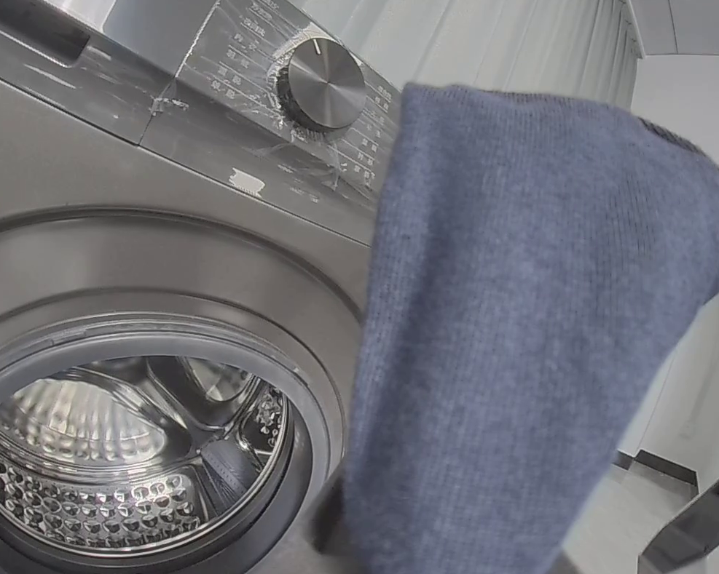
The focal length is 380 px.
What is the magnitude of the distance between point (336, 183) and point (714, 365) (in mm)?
2833

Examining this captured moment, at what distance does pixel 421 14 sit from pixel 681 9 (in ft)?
7.754

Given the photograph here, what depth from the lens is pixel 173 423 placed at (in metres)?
0.571

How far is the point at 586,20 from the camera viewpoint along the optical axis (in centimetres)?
142.5

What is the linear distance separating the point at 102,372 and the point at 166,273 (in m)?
0.363

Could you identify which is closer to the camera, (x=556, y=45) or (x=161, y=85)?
(x=161, y=85)

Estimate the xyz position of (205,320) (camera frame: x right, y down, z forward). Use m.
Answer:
(-0.101, 0.024, 0.247)

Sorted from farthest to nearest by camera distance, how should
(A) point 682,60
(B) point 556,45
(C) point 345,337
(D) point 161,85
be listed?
(A) point 682,60 → (B) point 556,45 → (C) point 345,337 → (D) point 161,85

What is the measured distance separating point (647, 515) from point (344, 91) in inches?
84.18

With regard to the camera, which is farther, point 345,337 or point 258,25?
point 345,337

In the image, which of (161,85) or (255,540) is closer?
(161,85)

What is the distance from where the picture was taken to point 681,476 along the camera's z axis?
183.0cm

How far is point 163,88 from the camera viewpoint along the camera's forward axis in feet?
0.556

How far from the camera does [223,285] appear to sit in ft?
0.814

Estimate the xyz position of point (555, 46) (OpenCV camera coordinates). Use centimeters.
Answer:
(84.6, -103.5, 128.6)

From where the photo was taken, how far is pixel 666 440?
1945 millimetres

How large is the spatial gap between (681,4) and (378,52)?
2.507 m

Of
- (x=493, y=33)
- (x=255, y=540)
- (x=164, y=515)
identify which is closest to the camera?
(x=255, y=540)

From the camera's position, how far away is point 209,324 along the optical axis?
247mm

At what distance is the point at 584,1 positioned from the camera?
4.481ft

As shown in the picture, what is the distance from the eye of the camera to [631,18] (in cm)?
181.6

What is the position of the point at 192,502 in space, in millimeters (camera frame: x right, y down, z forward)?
(-254, 330, 532)

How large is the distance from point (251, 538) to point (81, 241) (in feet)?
1.134
